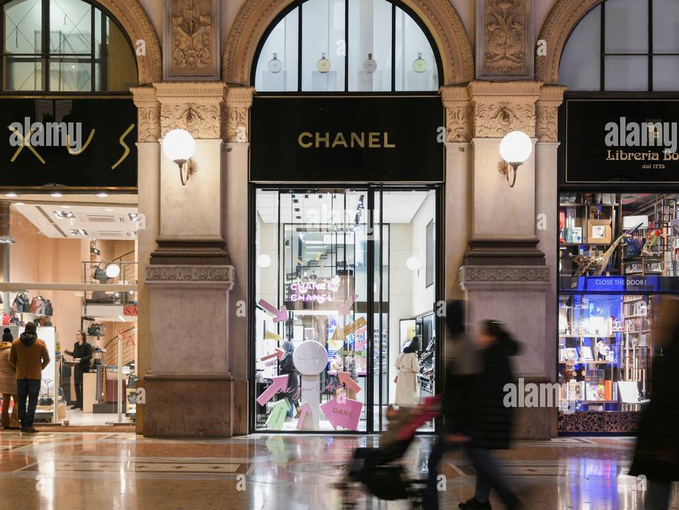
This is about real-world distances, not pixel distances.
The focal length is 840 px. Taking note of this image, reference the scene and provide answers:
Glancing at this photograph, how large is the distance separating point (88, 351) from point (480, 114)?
7.63 m

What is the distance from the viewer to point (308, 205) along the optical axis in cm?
1342

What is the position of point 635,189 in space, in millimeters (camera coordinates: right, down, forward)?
(4733, -1041, 13319)

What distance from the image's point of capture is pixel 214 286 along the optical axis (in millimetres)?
12780

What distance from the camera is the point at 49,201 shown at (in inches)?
547

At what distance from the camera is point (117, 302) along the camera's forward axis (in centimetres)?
1408

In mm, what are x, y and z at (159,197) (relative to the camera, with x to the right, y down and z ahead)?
(-2850, -915, 13226)

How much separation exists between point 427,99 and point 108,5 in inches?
210

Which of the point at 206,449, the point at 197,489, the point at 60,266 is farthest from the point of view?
the point at 60,266

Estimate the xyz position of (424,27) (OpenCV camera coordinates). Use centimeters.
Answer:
(137, -367, 1348)

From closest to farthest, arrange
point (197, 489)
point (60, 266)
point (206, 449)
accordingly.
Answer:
1. point (197, 489)
2. point (206, 449)
3. point (60, 266)

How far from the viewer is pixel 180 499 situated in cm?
837

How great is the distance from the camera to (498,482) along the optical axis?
22.7 ft

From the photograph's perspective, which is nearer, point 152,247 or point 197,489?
point 197,489

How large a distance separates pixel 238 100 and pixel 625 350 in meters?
7.38

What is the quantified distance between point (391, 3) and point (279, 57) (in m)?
2.03

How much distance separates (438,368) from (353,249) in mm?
2310

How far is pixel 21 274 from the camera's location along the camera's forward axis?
14.2 m

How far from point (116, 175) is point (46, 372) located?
368 cm

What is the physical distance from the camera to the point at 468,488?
884 centimetres

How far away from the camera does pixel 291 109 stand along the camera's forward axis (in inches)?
524

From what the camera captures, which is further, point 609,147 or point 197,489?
point 609,147
